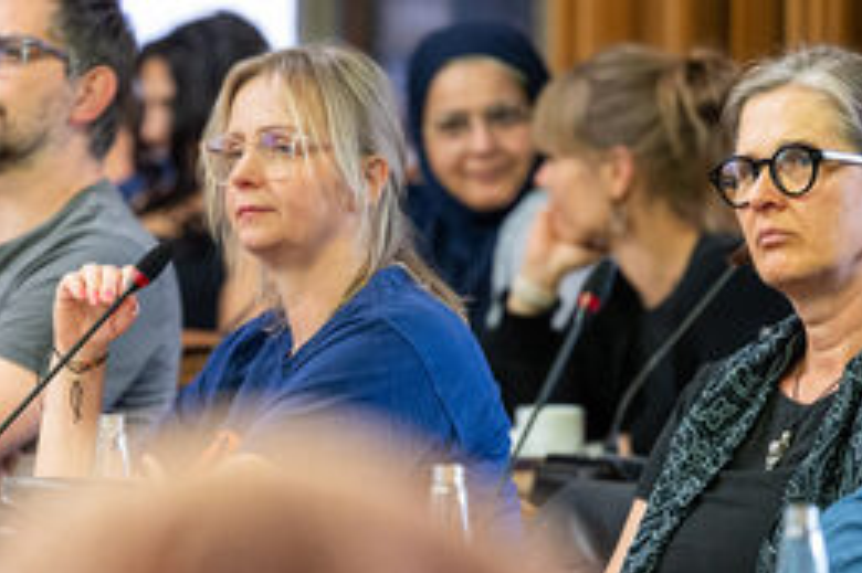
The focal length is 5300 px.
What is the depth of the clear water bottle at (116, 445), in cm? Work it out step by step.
Opposite edges: (114, 414), (114, 476)
True span: about 8.3 cm
Span in pixels = 476 - 414 = 62 px
Depth = focal length * true span / span in pixels = 5300 * 8.3 / 62 = 709.5 cm
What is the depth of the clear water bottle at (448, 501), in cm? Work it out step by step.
Opposite edges: (457, 462), (461, 534)
True span: about 7.1 cm
Span in pixels = sqrt((461 - 457)^2 + (534 - 462)^2) = 72 px
Depth = focal length * true span / span in pixels = 5300 * 7.1 / 72 = 522.6 cm
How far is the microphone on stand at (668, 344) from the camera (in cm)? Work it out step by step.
Opposite edges: (732, 253), (611, 455)
True span: about 45.5 cm
Span in pixels = sqrt((732 - 611)^2 + (455 - 253)^2) = 235 px
Depth = focal length * true span / span in pixels = 5300 * 45.5 / 235 = 1026.2 cm
